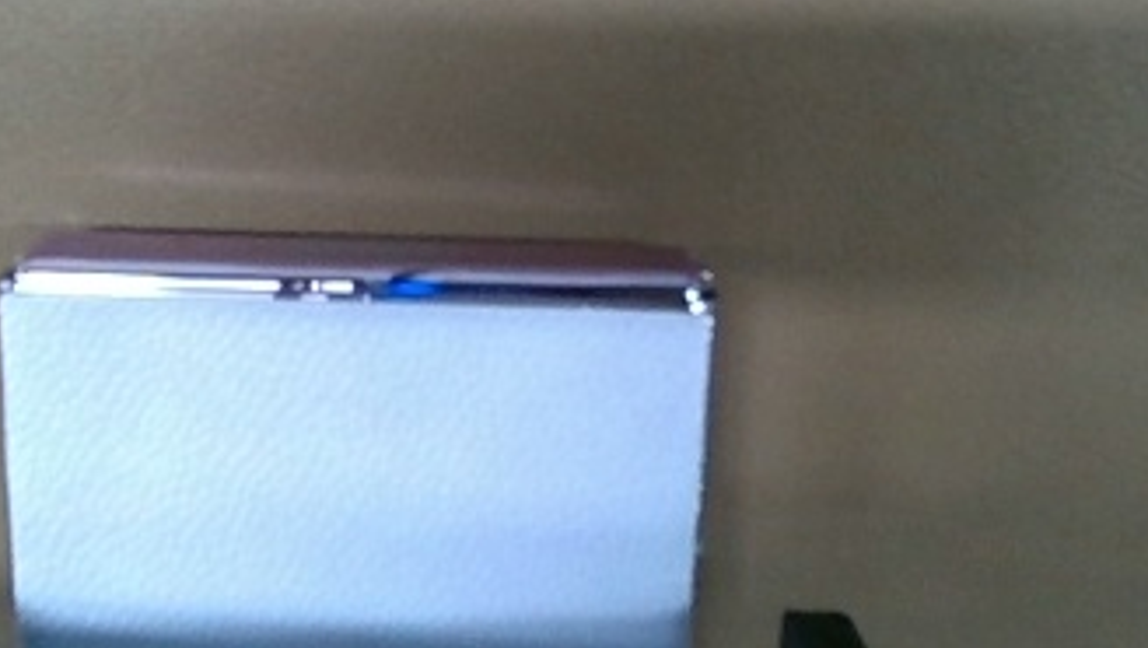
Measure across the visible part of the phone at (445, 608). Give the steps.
True size ≈ 7.1 cm
Endpoints: (14, 597), (686, 615)
Size in pixels = √((686 − 14)² + (615 − 597)²) = 672 px
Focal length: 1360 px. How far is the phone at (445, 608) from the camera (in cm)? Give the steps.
Distance = focal length × true size / size in pixels = 1360 × 7.1 / 672 = 14.4 cm
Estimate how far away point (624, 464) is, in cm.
13.9
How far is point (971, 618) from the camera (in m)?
0.160
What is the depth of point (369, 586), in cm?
14.1
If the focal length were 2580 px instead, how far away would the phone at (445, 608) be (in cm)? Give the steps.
Distance = focal length × true size / size in pixels = 2580 × 7.1 / 672 = 27.3 cm
